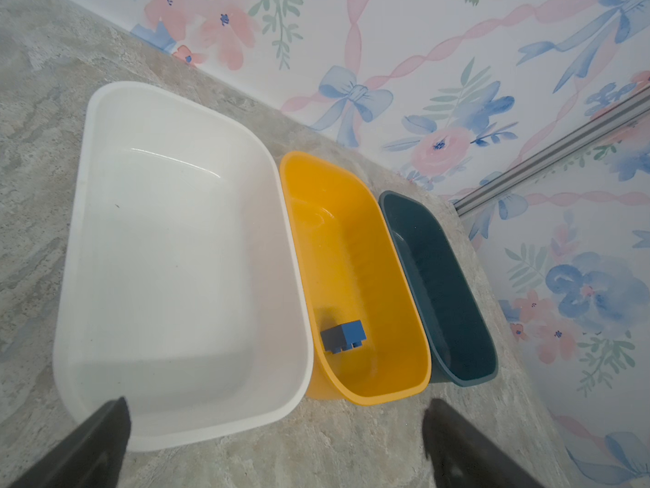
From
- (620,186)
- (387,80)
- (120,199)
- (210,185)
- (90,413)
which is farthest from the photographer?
(620,186)

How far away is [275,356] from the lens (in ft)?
0.81

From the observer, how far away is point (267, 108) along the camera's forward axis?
1.502ft

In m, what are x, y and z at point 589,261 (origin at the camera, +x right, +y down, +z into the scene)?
(0.534, 0.033, 0.733)

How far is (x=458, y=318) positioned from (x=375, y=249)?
0.18 metres

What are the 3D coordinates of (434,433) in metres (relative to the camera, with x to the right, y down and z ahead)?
(0.030, 0.050, 0.094)

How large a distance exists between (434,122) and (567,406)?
596 mm

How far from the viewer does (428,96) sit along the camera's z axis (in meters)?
0.58

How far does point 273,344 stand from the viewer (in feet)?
0.83

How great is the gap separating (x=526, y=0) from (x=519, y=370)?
58.2 cm

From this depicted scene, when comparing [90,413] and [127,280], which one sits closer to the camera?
[90,413]

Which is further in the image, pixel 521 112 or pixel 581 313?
pixel 581 313

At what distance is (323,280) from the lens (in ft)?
1.23

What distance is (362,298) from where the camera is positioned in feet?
1.32

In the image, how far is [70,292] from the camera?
0.14 m

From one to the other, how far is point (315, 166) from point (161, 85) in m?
0.20

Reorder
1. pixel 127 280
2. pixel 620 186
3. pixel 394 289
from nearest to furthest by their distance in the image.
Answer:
pixel 127 280
pixel 394 289
pixel 620 186

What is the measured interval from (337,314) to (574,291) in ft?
2.05

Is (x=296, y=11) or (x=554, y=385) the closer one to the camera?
(x=296, y=11)

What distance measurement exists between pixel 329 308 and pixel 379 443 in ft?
0.44

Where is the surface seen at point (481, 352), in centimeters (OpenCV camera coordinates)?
(20.7, 13.7, 46.0)

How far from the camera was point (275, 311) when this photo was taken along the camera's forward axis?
26.3 centimetres

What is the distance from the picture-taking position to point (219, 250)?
284 mm
